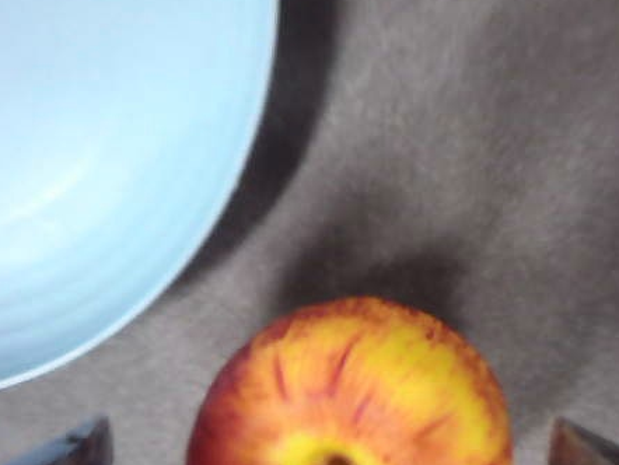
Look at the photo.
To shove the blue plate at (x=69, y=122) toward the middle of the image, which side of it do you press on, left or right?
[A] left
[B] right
[A]
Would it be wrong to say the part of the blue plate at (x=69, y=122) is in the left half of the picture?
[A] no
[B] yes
[A]
